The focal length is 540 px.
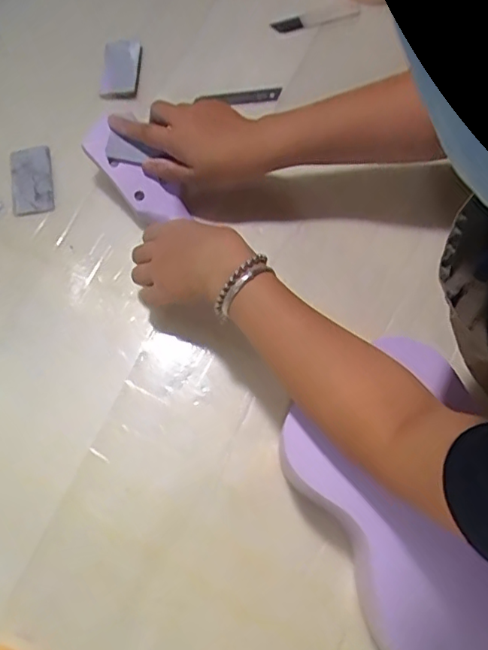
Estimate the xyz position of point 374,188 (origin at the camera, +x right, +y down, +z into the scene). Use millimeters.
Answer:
(137, -143, 581)

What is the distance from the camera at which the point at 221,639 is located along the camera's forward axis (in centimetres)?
43.5

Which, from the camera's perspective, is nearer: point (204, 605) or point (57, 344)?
point (204, 605)

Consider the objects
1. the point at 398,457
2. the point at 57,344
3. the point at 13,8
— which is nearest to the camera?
the point at 398,457

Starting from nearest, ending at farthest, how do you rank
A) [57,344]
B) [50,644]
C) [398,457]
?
[398,457], [50,644], [57,344]

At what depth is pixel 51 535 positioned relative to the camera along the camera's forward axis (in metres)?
0.460

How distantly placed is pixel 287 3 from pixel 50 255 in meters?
0.387

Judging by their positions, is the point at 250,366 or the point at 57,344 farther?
the point at 57,344

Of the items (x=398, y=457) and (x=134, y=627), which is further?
(x=134, y=627)

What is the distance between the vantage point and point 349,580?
45.0cm

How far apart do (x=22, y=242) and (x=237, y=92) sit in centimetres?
27.0

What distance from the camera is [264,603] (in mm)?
446

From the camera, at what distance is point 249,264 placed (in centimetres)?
41.6

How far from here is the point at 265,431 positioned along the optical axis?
491 mm

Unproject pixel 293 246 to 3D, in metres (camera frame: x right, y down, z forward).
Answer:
(0.050, -0.078, 0.553)

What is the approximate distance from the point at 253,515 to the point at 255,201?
319 millimetres

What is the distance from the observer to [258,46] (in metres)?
0.614

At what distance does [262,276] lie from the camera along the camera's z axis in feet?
1.358

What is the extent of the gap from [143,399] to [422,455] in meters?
0.254

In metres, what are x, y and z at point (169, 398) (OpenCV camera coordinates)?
(-0.068, 0.068, 0.495)

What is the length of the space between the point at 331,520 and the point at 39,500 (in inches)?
10.05

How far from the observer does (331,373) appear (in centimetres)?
38.4

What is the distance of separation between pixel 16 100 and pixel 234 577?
1.728 feet
